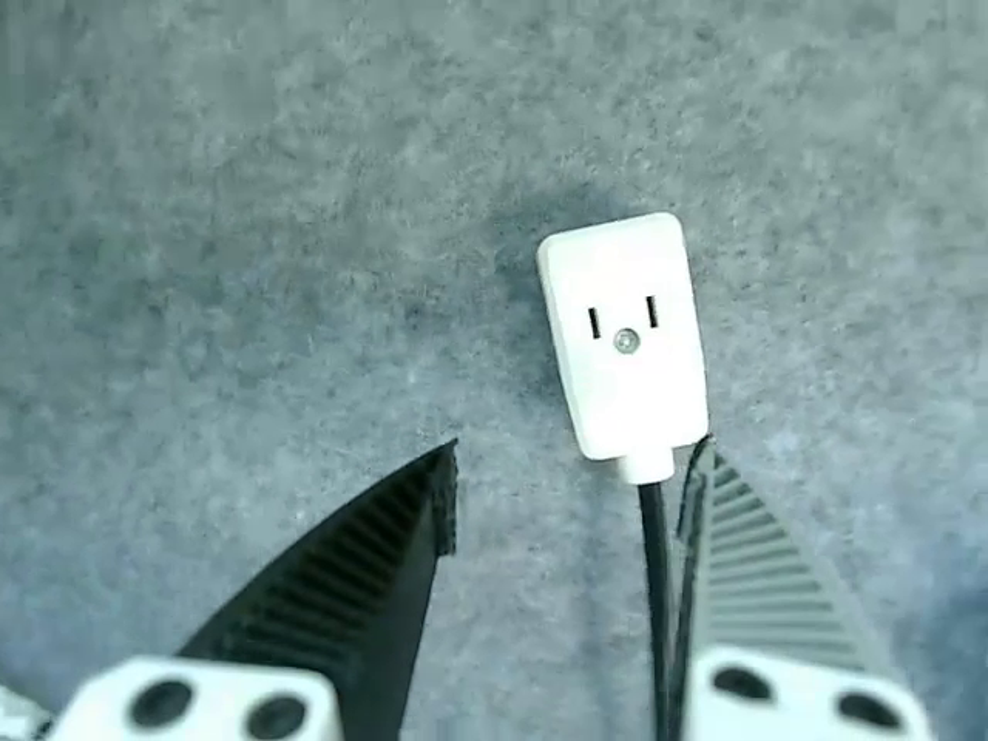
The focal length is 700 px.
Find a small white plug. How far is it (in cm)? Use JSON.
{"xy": [615, 278], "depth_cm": 14.0}
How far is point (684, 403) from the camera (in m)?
0.14
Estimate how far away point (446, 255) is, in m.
0.16
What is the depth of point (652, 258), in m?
0.14
